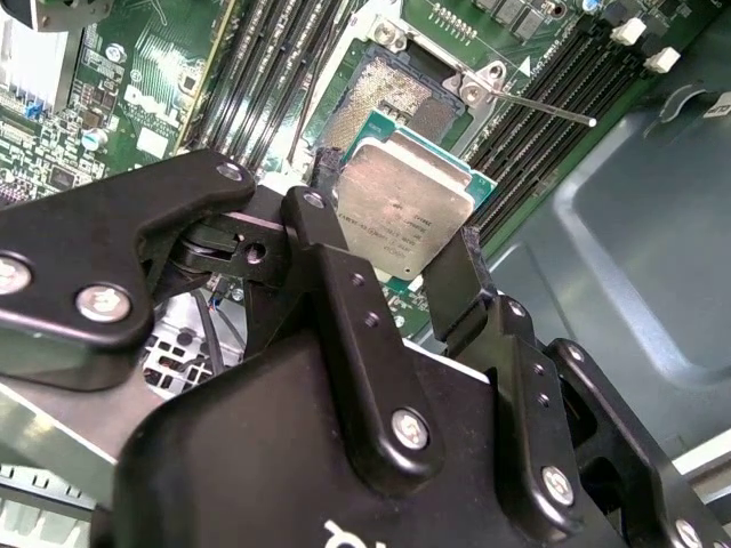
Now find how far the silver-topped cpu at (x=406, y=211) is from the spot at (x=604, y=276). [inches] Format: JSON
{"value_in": 3.6}
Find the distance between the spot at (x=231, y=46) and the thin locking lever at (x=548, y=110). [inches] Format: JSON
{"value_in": 5.2}
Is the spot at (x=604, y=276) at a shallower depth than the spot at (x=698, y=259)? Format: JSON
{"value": false}
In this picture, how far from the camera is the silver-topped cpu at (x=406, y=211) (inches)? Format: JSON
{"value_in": 5.8}
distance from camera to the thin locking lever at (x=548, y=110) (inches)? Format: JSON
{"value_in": 6.4}
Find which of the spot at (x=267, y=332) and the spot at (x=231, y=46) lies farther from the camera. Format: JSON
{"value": "spot at (x=231, y=46)"}
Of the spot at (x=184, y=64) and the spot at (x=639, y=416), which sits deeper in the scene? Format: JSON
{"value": "spot at (x=184, y=64)"}
